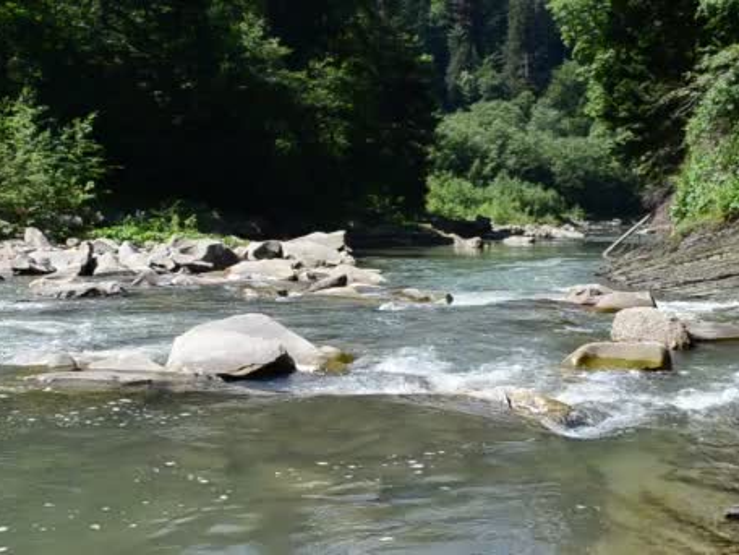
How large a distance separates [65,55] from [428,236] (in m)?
19.8

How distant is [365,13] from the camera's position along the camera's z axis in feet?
182

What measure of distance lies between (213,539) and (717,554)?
10.1 feet

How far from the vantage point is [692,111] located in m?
25.4

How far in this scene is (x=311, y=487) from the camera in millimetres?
6927

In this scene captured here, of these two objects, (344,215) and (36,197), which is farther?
(344,215)

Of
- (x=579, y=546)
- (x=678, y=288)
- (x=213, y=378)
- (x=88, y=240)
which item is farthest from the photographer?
(x=88, y=240)

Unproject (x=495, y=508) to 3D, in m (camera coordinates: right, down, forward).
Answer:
(0.87, 1.60, 6.52)

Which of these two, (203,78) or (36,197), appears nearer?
(36,197)

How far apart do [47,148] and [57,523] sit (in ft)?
96.2

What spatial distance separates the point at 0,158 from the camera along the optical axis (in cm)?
2972

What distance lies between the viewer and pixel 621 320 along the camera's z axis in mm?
13315

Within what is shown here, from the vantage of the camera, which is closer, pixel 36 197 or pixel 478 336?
pixel 478 336

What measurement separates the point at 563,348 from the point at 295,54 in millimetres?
41733

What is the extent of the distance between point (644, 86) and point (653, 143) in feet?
7.11

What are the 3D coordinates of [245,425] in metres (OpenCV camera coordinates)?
(-1.13, 1.35, 8.62)

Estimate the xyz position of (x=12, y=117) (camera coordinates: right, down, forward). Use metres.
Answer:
(-12.52, -5.60, 33.16)

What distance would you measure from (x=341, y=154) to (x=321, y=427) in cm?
3940

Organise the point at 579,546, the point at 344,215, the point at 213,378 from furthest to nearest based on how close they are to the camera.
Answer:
the point at 344,215
the point at 213,378
the point at 579,546

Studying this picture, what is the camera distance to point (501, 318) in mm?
16180

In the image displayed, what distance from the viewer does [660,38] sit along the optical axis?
28037 millimetres

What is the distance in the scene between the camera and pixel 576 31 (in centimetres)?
3330

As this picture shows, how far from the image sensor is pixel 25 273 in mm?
22837
